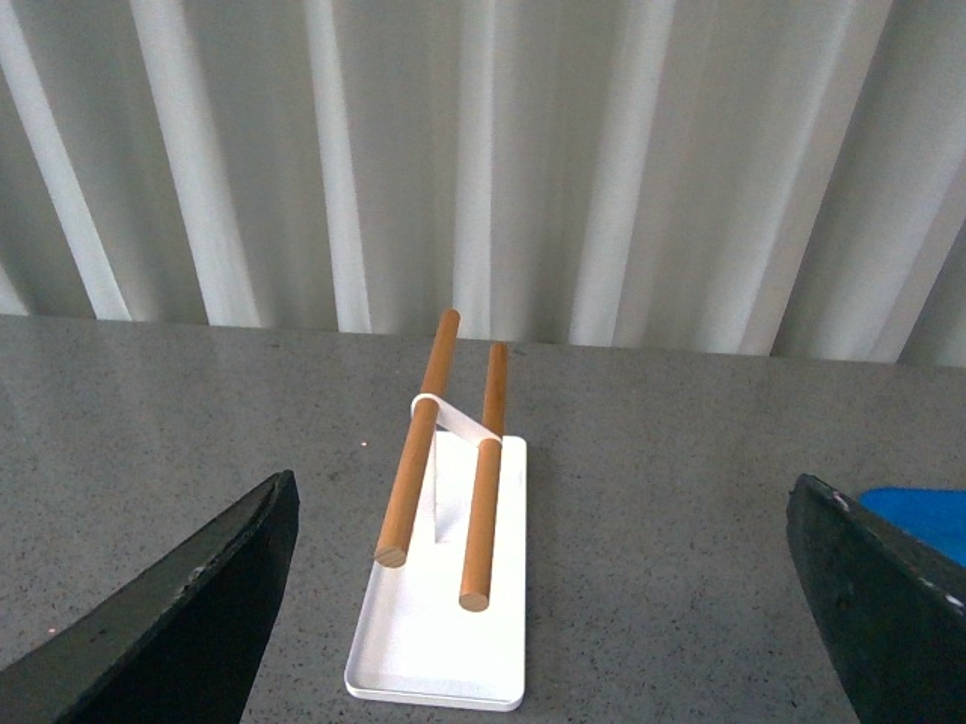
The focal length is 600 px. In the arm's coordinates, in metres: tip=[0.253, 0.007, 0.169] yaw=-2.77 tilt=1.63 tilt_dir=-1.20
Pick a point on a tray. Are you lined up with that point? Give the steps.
Tray: at (439, 664)
Going straight down, the gripper lands: below the picture
Offset right in the picture ≈ -0.026 m
Offset up in the picture ≈ 0.164 m
Picture right, in the arm's axes = (cos(yaw), sin(yaw)) = (cos(-2.77), sin(-2.77)) = (-0.932, -0.363)
Picture up, in the arm's axes = (-sin(yaw), cos(yaw)) = (0.363, -0.932)
Move = offset right · picture right + offset up · picture up = -0.026 · (-0.932, -0.363) + 0.164 · (0.363, -0.932) = (0.084, -0.143) m
New position = tip + move = (0.253, 0.007) + (0.084, -0.143) = (0.337, -0.136) m
Distance to move = √(0.084² + (-0.143)²) = 0.166 m
Lined up (within 0.02 m)? 0.166 ≥ 0.02, so no
